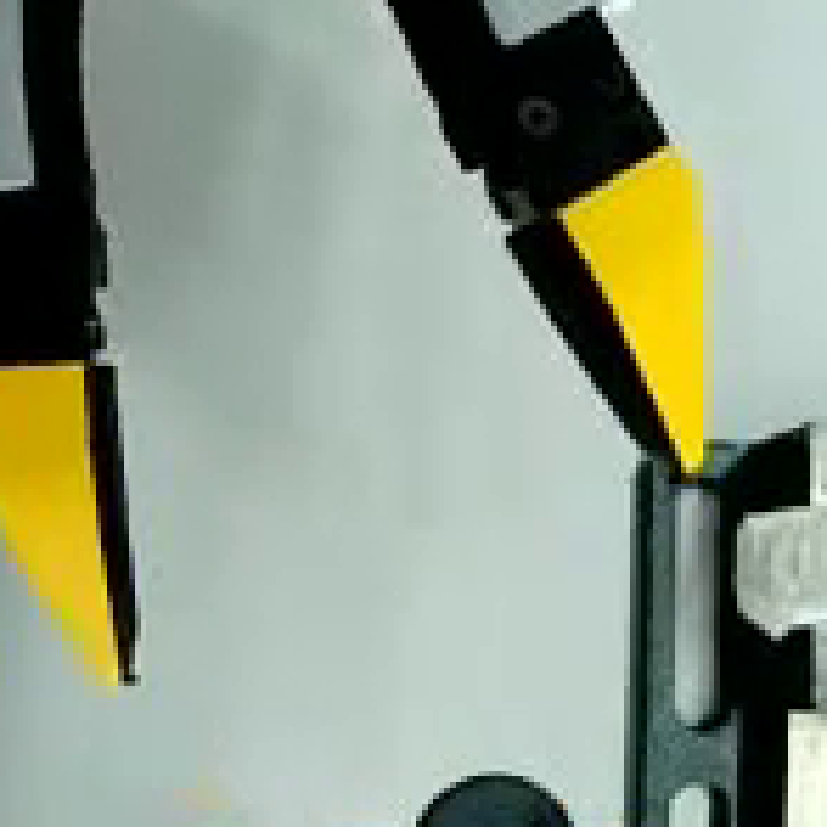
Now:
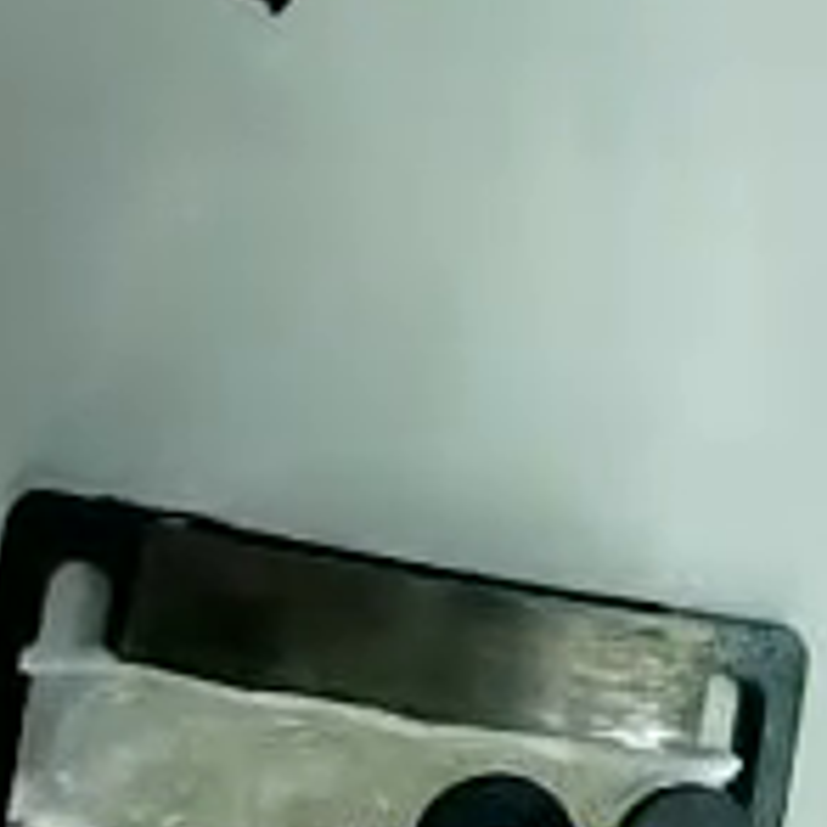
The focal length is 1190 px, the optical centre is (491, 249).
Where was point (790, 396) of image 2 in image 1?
out of view
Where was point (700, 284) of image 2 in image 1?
out of view
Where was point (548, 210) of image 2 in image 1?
out of view
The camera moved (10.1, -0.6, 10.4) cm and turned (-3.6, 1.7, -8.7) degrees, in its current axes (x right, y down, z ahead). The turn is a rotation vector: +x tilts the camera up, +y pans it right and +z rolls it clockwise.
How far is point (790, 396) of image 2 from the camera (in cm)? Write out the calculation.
Same point in image 1: out of view, so can't triangulate
Depth ~ 21.3 cm
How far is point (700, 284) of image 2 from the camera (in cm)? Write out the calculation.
Same point in image 1: out of view, so can't triangulate
Depth ~ 21.7 cm
